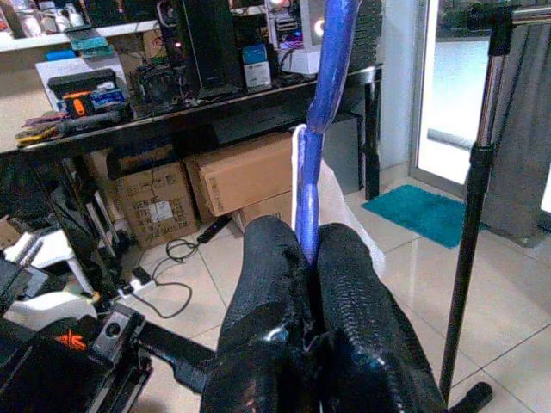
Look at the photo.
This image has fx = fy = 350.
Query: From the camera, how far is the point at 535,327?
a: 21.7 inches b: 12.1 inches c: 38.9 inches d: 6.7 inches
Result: c: 38.9 inches
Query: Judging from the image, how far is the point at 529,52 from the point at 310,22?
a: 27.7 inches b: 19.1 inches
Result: a: 27.7 inches
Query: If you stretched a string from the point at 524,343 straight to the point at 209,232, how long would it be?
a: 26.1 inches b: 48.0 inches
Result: b: 48.0 inches
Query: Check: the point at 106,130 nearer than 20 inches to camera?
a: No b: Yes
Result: a: No
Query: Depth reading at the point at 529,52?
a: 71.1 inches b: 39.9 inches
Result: b: 39.9 inches
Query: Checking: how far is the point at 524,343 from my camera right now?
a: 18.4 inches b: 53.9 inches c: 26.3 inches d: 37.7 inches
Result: d: 37.7 inches
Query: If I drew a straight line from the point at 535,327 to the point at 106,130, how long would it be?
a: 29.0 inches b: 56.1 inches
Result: b: 56.1 inches
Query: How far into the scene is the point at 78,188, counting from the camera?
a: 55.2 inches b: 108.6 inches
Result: a: 55.2 inches
